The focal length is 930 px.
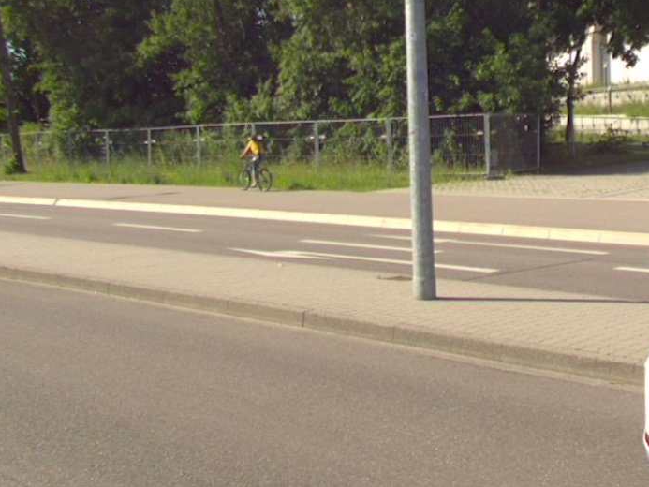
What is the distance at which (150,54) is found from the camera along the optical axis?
3830 cm

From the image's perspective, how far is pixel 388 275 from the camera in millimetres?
10273

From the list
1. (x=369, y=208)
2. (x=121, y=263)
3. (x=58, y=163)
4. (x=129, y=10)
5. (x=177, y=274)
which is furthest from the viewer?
(x=58, y=163)

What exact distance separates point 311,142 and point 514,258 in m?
20.2

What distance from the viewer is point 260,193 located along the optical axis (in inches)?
1112

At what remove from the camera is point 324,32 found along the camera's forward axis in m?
34.2

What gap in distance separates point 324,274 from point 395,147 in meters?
22.1

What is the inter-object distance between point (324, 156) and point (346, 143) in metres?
1.20

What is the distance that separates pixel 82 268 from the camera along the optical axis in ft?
37.8

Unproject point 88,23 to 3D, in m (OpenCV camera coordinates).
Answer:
(-11.70, -10.68, 47.17)

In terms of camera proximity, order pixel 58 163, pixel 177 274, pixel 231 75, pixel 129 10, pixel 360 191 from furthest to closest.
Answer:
pixel 58 163 > pixel 129 10 > pixel 231 75 > pixel 360 191 > pixel 177 274

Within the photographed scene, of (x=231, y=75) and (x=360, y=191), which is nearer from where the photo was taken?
(x=360, y=191)

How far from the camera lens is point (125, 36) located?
1750 inches

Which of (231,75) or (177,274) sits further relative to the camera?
(231,75)

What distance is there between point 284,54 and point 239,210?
12.2 meters

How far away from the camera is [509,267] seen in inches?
473

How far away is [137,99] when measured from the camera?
4675 centimetres

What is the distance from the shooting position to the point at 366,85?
31.9 meters

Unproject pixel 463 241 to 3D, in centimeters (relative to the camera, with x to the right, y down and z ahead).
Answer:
(239, -4, 1601)

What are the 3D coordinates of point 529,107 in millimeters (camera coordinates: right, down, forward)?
(7005, -4505, 31158)

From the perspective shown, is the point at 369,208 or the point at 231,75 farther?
the point at 231,75

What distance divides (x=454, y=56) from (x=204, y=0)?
41.8ft

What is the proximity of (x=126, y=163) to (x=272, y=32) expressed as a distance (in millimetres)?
7978
